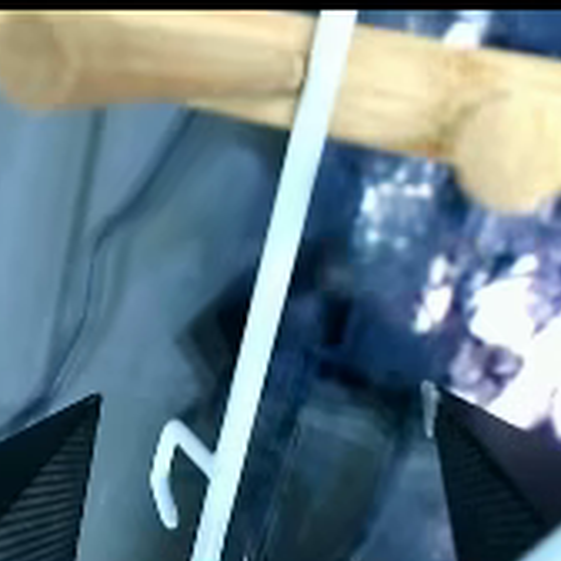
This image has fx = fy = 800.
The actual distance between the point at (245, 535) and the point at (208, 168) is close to 10.0cm.
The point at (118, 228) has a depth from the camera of 20.7cm.
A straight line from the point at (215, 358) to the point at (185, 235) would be 3.3cm long.
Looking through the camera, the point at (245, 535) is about 21.7cm away.
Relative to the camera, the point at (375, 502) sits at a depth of 20.3cm.
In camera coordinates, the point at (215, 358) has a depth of 20.8cm.
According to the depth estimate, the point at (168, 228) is 20.3cm from the camera.
